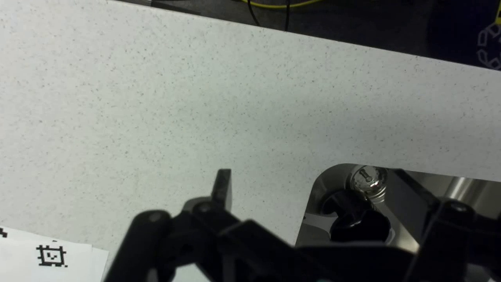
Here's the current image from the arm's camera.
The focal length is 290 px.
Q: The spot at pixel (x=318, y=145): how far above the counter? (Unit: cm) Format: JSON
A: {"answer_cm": 0.0}
